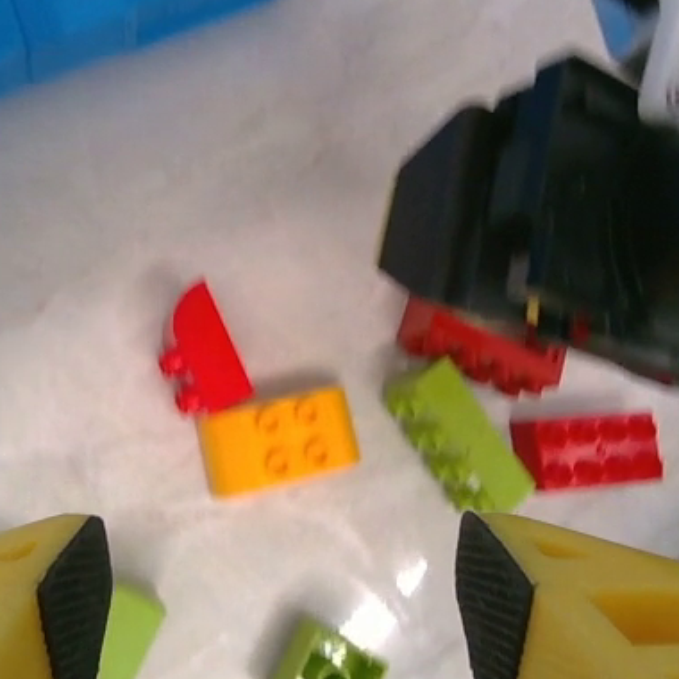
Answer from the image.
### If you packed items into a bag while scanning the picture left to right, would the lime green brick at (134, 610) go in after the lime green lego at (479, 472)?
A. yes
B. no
B

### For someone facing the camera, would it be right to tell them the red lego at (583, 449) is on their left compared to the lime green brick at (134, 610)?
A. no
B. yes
B

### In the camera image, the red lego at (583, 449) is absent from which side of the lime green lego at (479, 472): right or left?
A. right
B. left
B

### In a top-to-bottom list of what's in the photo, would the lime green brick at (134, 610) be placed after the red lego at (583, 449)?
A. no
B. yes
B

